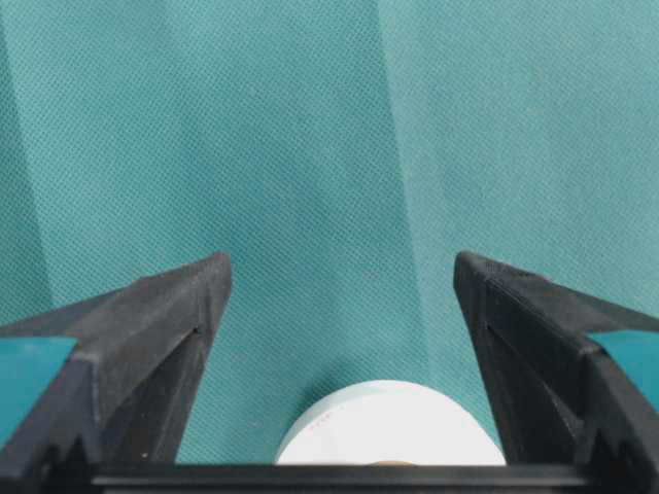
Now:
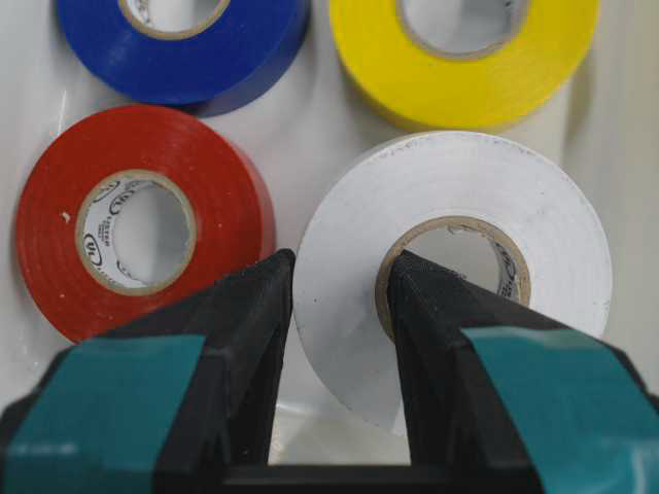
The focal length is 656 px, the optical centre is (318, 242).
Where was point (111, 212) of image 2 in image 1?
out of view
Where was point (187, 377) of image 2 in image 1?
on the gripper
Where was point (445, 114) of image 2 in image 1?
out of view
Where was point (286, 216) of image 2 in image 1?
out of view
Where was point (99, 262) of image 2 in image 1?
out of view
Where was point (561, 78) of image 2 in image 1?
out of view
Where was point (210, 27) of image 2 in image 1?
out of view
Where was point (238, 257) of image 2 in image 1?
out of view
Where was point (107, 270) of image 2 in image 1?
out of view
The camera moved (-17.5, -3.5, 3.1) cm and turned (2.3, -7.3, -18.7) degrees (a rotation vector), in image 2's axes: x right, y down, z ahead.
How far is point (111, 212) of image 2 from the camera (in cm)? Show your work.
Same point in image 1: out of view, so can't triangulate
Depth by eye ≈ 20.2 cm
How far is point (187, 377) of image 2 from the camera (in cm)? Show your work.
Same point in image 1: it moves with the camera, so can't triangulate
Depth by eye ≈ 7.8 cm
